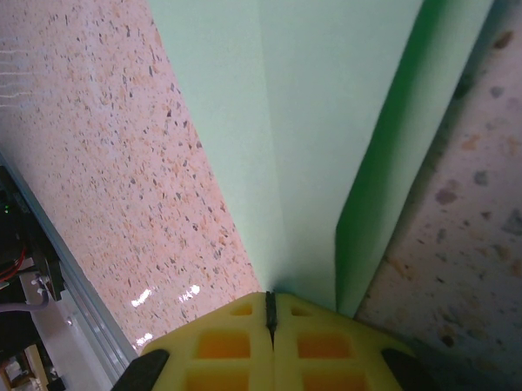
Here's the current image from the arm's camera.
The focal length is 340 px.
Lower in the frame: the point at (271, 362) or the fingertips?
the point at (271, 362)
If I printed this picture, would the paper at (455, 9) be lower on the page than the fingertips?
no
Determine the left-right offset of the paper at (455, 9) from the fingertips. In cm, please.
2.3 to the right
